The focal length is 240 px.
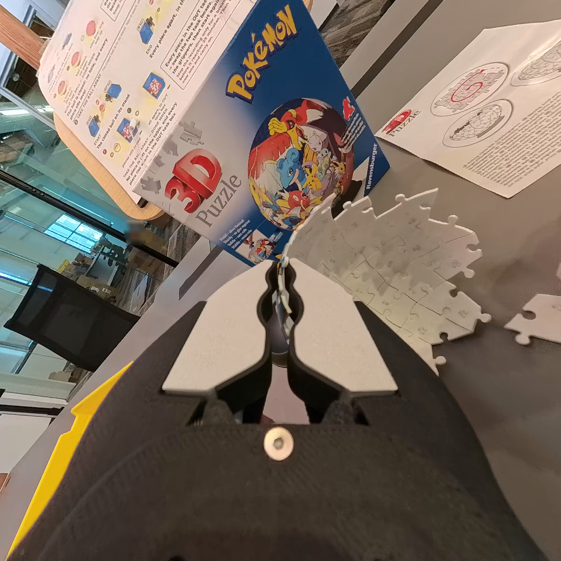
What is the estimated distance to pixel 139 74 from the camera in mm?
291

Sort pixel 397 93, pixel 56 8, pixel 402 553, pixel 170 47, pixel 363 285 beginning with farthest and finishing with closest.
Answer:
pixel 56 8 > pixel 397 93 > pixel 170 47 > pixel 363 285 > pixel 402 553

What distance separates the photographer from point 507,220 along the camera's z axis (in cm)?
17.0

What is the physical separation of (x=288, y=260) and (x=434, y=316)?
121 millimetres

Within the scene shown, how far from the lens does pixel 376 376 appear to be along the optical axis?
0.07m

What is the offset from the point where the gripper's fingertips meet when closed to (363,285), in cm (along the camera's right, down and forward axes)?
(6.7, 1.5, 4.8)

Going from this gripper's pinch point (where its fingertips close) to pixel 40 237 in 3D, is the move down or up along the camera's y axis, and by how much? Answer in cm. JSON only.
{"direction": "up", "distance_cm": 85.9}

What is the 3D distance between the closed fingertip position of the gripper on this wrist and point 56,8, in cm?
433.7

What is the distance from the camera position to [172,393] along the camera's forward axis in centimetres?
6.3

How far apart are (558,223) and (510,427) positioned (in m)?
0.13

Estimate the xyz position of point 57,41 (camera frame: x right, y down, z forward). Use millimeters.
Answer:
(-326, -349, 344)

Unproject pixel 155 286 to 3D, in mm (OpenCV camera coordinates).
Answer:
(-1875, 86, 3541)

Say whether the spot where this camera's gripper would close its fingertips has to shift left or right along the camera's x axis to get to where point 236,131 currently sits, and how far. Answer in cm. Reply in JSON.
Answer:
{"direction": "left", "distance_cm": 3.7}

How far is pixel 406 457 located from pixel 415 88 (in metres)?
0.42

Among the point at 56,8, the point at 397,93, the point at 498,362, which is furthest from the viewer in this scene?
the point at 56,8

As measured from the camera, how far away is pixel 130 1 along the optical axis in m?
0.28

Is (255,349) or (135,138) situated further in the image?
(135,138)

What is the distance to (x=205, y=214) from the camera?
217 millimetres

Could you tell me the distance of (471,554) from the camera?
0.04m

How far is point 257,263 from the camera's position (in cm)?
26.3

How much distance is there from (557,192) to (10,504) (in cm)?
149.0

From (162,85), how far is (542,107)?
1.236 ft

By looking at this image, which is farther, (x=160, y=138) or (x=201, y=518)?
(x=160, y=138)

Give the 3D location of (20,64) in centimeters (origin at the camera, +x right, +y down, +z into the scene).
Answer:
(-341.3, -283.1, 308.4)

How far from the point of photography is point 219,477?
1.74 inches

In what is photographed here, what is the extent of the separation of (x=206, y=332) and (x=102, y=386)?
33.6 centimetres

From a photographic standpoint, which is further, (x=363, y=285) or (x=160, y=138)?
(x=160, y=138)
